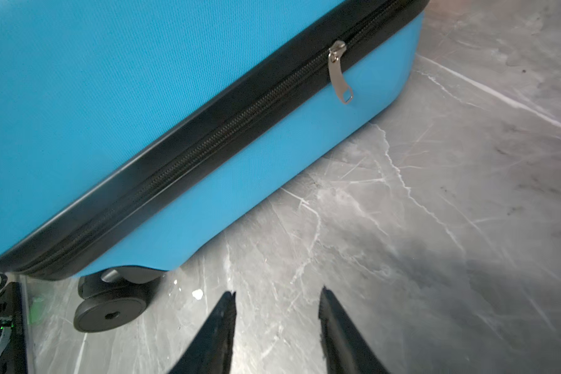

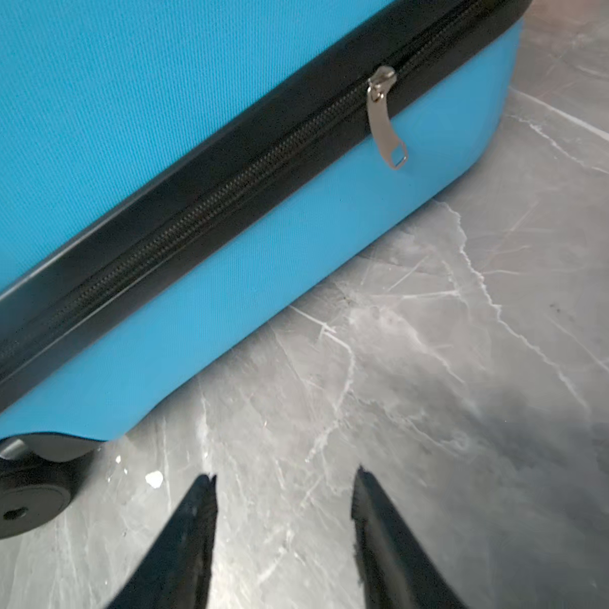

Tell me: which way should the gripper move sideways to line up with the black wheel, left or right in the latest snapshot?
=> Left.
